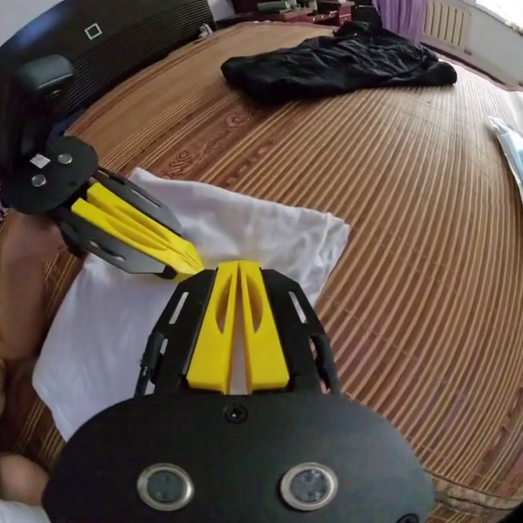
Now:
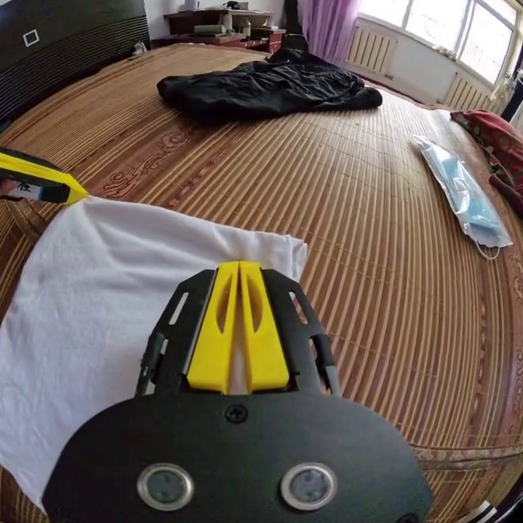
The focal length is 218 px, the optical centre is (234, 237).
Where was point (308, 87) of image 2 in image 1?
[376, 62]
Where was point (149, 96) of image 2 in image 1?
[214, 78]
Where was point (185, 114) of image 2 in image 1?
[247, 94]
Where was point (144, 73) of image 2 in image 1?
[210, 55]
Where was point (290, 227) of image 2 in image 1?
[342, 208]
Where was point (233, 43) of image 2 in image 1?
[299, 18]
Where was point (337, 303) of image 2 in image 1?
[377, 293]
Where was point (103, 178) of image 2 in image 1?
[169, 157]
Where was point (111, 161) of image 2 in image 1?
[178, 142]
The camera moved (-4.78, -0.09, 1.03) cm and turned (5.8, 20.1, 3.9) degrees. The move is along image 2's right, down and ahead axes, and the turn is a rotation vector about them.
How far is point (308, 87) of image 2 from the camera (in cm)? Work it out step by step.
In image 1: (376, 62)
Lens distortion: too large to triangulate
Depth ≈ 69.8 cm
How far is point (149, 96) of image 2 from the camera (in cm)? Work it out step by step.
In image 1: (214, 78)
Lens distortion: too large to triangulate
Depth ≈ 70.4 cm
